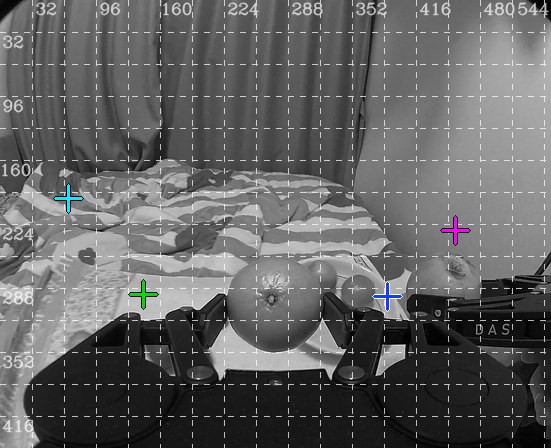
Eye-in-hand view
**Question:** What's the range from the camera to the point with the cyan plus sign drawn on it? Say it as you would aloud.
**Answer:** Seventy-nine centimetres.

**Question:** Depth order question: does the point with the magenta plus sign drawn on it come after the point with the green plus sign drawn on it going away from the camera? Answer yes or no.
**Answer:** Yes.

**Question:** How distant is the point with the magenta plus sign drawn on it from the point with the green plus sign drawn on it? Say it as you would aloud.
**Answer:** Ninety-five centimetres.

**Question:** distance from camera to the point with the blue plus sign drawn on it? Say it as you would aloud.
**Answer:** Forty centimetres.

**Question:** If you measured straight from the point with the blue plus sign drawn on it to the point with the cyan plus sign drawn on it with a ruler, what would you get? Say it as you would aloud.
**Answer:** One hundred fifteen centimetres.

